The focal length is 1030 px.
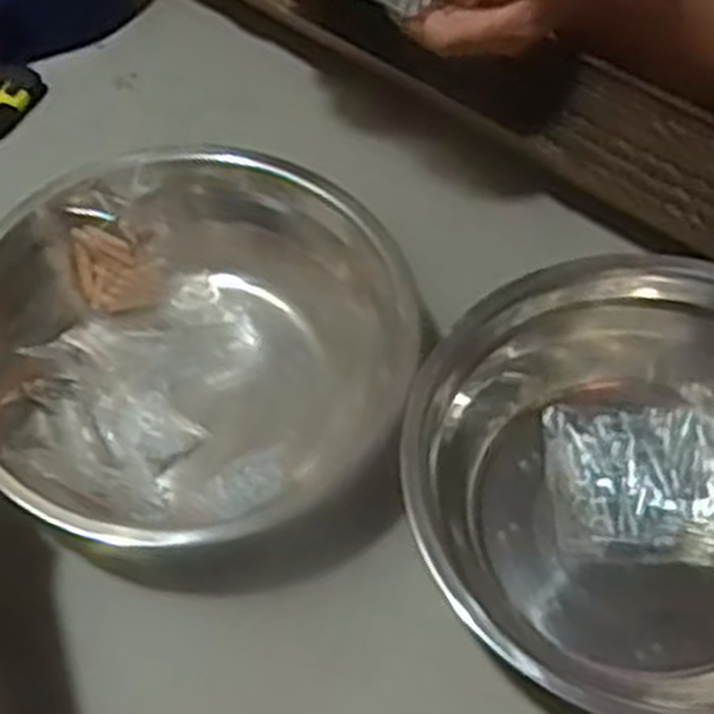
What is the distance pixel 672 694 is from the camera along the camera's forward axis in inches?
19.34

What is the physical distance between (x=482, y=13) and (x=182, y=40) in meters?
0.29

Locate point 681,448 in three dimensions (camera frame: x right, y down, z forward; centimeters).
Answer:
(17.4, 5.1, 58.5)

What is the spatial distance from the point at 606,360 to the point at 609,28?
20.0cm

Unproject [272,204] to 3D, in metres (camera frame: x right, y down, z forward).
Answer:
(-0.041, -0.071, 0.495)

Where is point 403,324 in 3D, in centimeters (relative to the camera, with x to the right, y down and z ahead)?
(2.3, -1.6, 54.9)

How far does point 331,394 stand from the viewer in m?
0.59

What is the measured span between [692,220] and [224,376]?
0.28 metres

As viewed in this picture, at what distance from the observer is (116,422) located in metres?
0.57

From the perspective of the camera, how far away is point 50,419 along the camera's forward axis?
1.917 feet

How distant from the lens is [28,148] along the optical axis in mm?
707

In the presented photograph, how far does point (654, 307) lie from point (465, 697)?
23.0cm

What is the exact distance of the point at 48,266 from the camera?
0.59m

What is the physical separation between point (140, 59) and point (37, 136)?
9.7 centimetres

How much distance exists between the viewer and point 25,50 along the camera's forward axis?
73.3 centimetres

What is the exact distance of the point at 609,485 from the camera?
1.888ft

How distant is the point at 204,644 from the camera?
1.713ft
